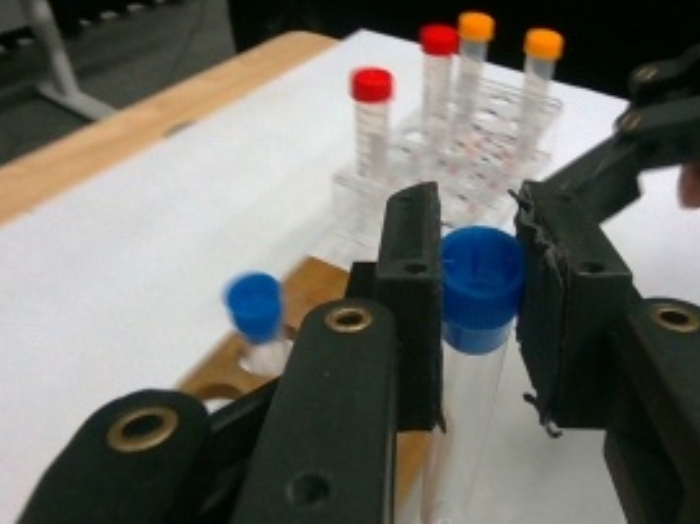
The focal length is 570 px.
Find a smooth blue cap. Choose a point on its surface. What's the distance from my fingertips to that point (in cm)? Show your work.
Where the fingertips would meet: at (473, 250), depth: about 11.4 cm
Smooth blue cap: at (480, 250), depth: about 9.2 cm
Ahead = object depth - fingertip depth = 9.2 - 11.4 = -2.2 cm
Right of the fingertips: about -0.1 cm
Down from the fingertips: about -0.1 cm
Distance = sqrt(ahead^2 + right^2 + down^2) = sqrt((-2.2)^2 + (-0.1)^2 + (-0.1)^2) = 2.2 cm
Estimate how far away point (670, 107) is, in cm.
17.5
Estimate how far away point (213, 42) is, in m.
2.121
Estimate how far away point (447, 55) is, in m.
0.322
